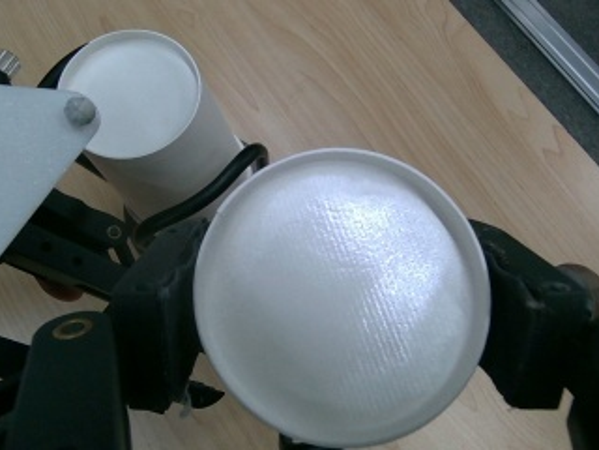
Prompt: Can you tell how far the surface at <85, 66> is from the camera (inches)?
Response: 6.0 inches

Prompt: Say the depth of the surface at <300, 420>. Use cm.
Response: 7.2 centimetres

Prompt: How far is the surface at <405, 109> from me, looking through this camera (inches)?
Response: 12.5 inches

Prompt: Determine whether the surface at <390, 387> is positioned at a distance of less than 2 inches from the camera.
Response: nope

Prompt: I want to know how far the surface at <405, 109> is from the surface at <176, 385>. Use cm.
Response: 29.2 centimetres

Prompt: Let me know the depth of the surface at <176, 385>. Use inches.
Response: 2.9 inches

